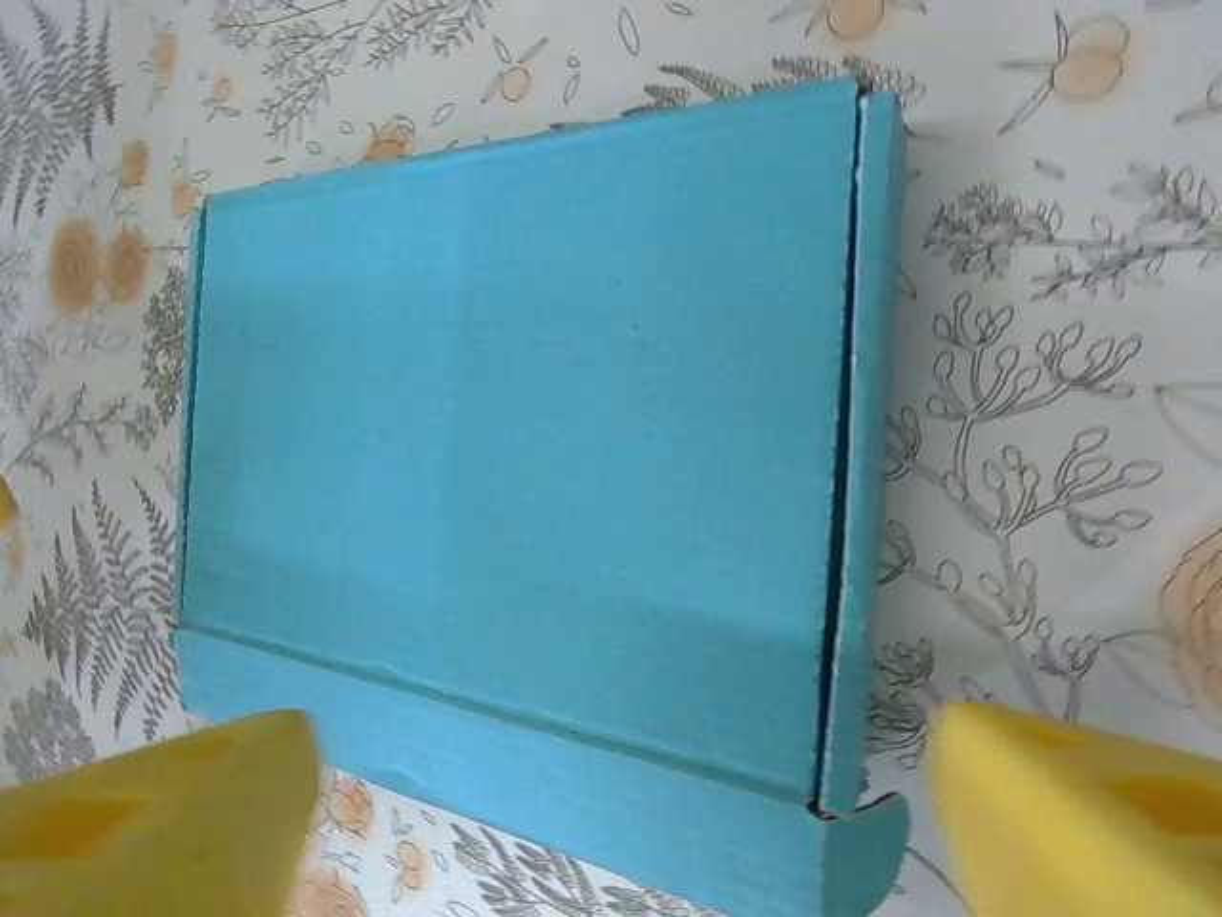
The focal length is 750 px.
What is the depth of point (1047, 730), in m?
0.08
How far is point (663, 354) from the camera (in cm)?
14.7
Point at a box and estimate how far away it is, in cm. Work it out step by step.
Pixel: (537, 402)
Opposite edges: (538, 136), (542, 843)
Size in pixels = √((542 - 538)² + (843 - 136)²) = 707 px
Physical size ≈ 15.4 cm
Depth = focal length · physical size / size in pixels = 750 · 15.4 / 707 = 16.3 cm
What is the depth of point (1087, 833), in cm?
6.5
